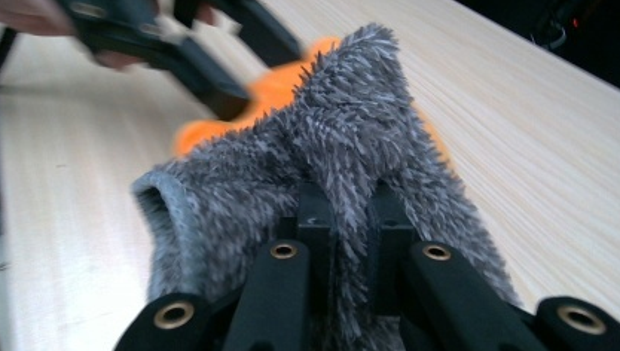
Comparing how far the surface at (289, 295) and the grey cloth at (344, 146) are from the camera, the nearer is the surface at (289, 295).
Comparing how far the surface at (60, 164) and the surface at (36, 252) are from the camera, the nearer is the surface at (36, 252).
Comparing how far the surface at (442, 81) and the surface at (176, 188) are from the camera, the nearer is the surface at (176, 188).
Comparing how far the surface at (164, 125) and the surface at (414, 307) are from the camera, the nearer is the surface at (414, 307).
